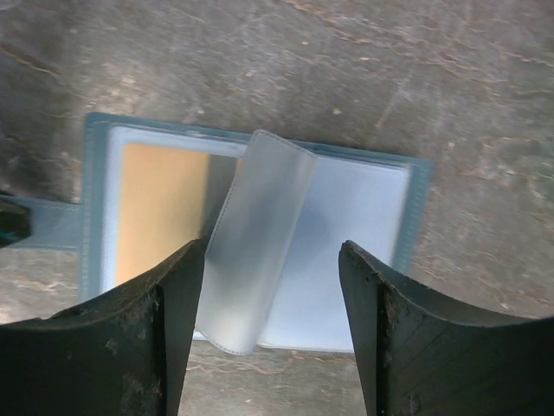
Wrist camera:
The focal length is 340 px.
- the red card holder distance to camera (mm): not in view
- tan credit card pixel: column 160, row 208
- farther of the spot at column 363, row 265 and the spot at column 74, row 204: spot at column 74, row 204
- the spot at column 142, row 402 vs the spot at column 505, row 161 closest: spot at column 142, row 402
